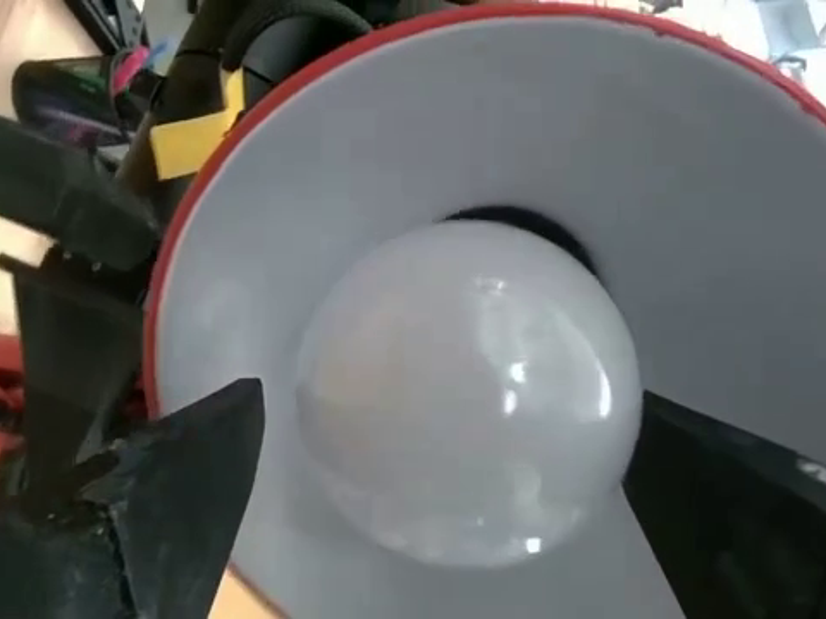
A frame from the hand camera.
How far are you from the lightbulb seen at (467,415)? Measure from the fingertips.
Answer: Around 2.2 centimeters.
